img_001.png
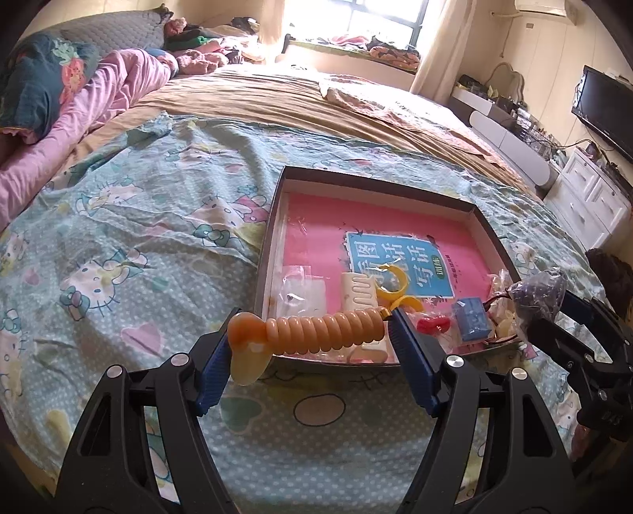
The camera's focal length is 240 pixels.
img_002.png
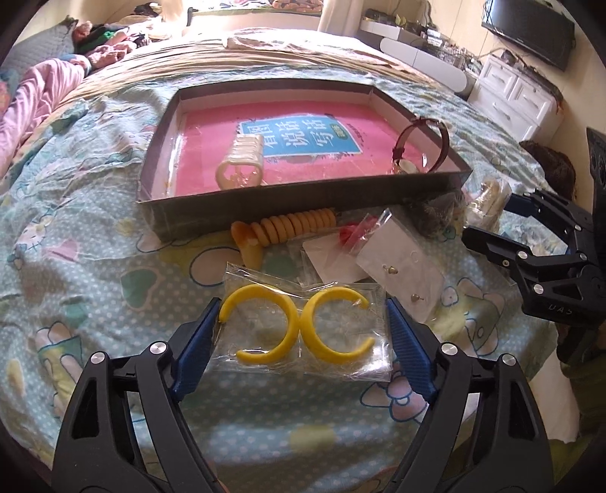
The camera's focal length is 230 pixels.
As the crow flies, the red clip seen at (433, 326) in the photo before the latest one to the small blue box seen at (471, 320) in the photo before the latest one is 0.05 m.
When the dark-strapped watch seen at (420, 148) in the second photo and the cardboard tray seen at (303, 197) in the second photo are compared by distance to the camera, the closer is the cardboard tray.
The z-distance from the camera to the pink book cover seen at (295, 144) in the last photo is 0.22 m.
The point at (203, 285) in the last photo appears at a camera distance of 0.13 m.
